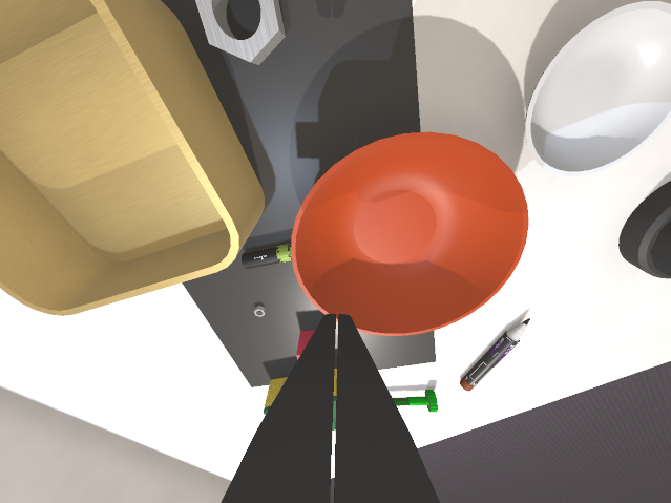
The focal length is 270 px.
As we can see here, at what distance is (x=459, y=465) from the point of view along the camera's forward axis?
5.997 feet

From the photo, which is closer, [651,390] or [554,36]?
[554,36]

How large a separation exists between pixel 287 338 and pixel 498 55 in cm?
29.0

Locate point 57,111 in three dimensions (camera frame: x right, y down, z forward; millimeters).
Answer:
(-182, -91, 176)

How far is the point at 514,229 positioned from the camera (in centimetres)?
17.7

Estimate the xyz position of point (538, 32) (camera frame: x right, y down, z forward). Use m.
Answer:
(0.117, -0.127, 0.157)

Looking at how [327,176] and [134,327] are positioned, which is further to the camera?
[134,327]

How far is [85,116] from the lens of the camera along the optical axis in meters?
0.177

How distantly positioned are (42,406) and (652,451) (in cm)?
294.9

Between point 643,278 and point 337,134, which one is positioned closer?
point 337,134

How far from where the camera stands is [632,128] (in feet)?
0.563

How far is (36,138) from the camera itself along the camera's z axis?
0.604 ft

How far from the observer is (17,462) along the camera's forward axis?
1.045 feet

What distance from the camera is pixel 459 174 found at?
179 mm

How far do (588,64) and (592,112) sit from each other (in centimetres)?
3.0

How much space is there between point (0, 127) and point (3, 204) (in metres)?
0.051

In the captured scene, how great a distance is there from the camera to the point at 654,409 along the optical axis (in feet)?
4.787

